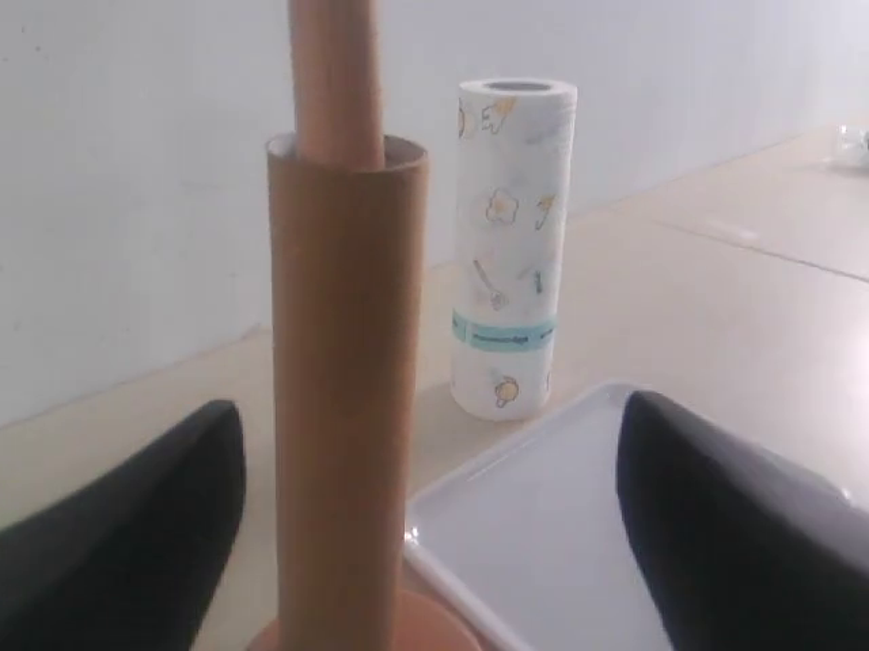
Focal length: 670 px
Would the printed paper towel roll be narrow enough to fit between fingers spread 10 cm apart? Yes or no?
=> Yes.
To bring the printed paper towel roll to the long brown hollow cardboard tube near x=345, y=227, should the robot move it toward the left or the right side of the image?
=> left
In the frame, which way do you look from the printed paper towel roll to find the long brown hollow cardboard tube: down or up?
=> down
Does moving the printed paper towel roll to where the long brown hollow cardboard tube is mean moving it farther from the camera or closer to the camera?
=> closer
